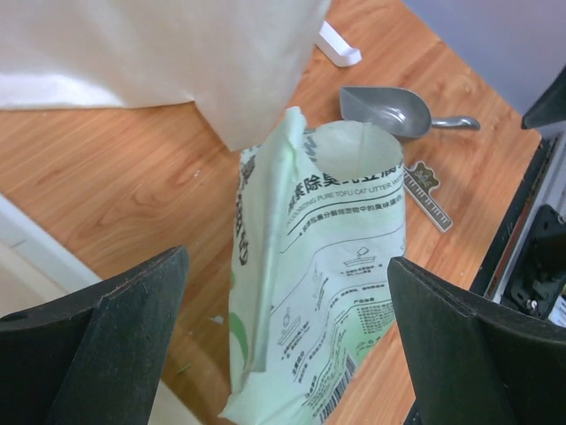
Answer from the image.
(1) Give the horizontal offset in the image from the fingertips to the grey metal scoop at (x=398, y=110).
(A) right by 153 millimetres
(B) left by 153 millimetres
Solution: (A) right by 153 millimetres
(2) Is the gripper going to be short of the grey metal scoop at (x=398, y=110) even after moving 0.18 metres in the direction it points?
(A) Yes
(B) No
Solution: (A) Yes
